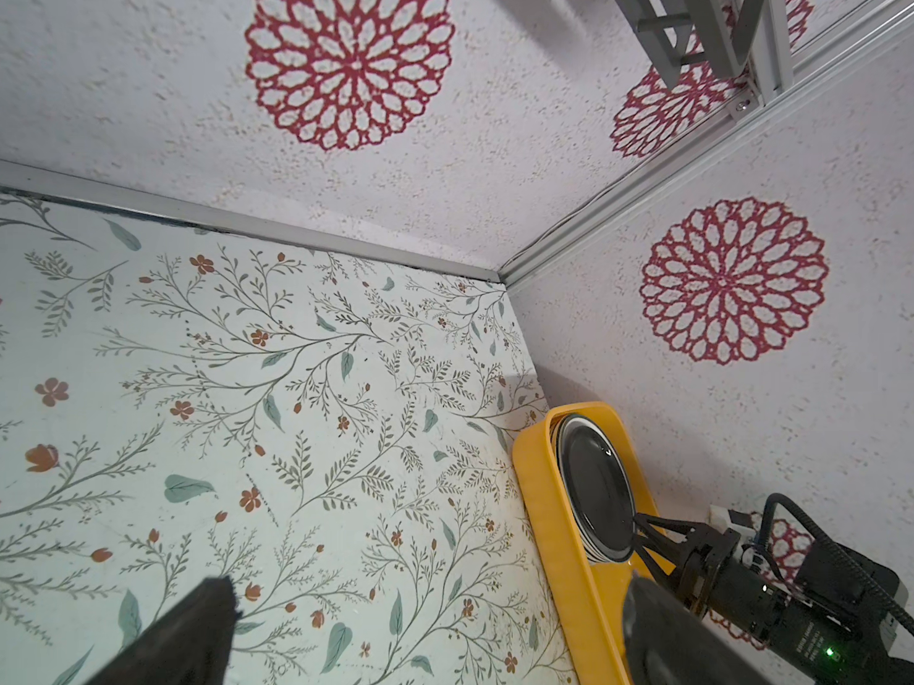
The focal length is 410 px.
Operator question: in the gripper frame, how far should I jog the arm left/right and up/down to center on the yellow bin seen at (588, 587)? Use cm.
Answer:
right: 18.2 cm; down: 32.2 cm
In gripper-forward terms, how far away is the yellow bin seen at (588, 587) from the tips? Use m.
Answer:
0.239 m
